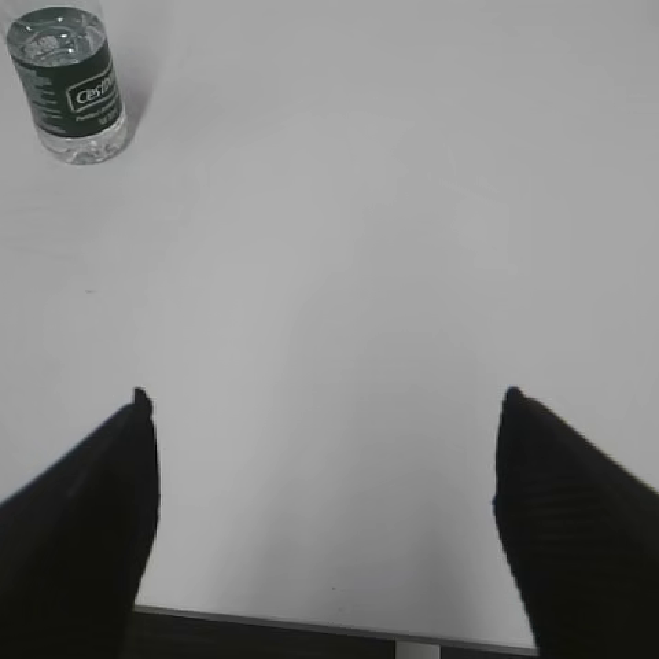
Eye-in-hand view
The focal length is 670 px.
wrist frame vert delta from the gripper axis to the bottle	4.6 centimetres up
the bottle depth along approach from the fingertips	32.0 centimetres
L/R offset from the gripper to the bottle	14.8 centimetres left
